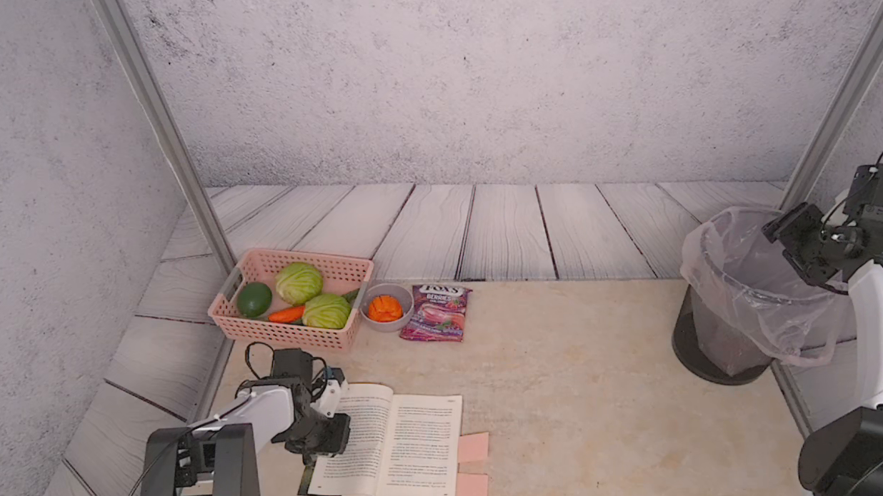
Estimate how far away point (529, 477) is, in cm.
93.7
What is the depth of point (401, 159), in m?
1.042
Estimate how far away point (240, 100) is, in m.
0.949
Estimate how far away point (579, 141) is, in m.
1.011
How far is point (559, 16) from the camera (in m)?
0.853
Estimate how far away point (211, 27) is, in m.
0.857
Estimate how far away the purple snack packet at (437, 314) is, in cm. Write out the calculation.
Opposite edges: (409, 308), (465, 319)
True size ≈ 12.4 cm
Size in the image = √((465 - 409)² + (319 - 308)²) = 57 px
Focal length ≈ 540 px
Depth = focal length × true size / size in the image = 540 × 12.4 / 57 = 117.5 cm
